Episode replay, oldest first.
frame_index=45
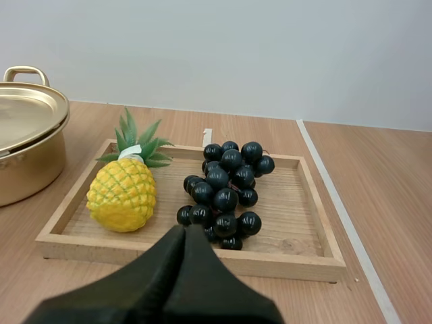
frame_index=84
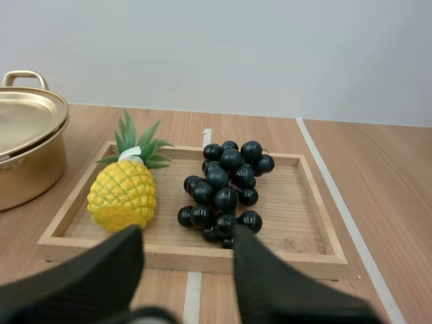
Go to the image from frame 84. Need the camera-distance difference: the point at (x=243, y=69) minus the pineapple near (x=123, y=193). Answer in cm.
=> 21.4 centimetres
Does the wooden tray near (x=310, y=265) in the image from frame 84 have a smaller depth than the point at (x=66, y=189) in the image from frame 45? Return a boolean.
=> true
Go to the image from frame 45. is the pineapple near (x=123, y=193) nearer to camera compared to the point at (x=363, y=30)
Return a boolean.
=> true
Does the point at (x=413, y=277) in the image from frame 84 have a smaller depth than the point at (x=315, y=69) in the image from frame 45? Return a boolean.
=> true
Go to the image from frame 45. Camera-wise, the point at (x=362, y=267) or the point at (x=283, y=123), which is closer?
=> the point at (x=362, y=267)
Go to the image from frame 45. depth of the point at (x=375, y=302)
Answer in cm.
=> 22.2 centimetres
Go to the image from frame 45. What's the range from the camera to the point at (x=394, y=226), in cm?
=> 29.4 centimetres
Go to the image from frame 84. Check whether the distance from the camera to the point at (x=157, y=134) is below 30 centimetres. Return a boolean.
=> false
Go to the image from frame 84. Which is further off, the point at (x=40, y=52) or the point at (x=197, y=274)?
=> the point at (x=40, y=52)
